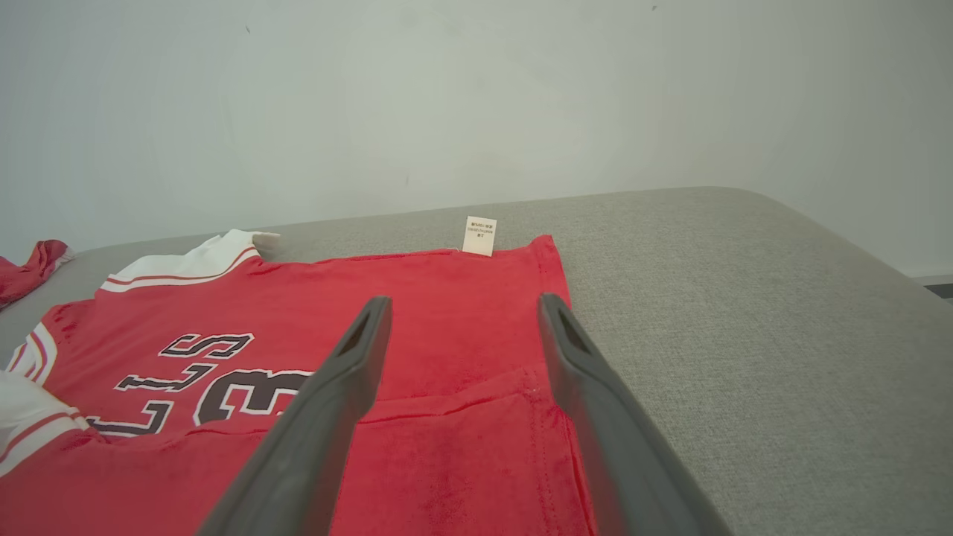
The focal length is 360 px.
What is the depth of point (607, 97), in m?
0.532
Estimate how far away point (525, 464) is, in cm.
16.7
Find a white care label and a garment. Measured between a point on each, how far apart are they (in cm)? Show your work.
White care label: pixel (481, 228), depth ≈ 31.5 cm
Garment: pixel (180, 356), depth ≈ 26.0 cm
Difference in the image plane ≈ 24.3 cm
Depth difference = 31.5 − 26.0 = 5.5 cm
Distance = √(difference in the image plane² + depth difference²) = √(24.3² + 5.5²) = 24.9 cm
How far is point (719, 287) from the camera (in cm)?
26.3
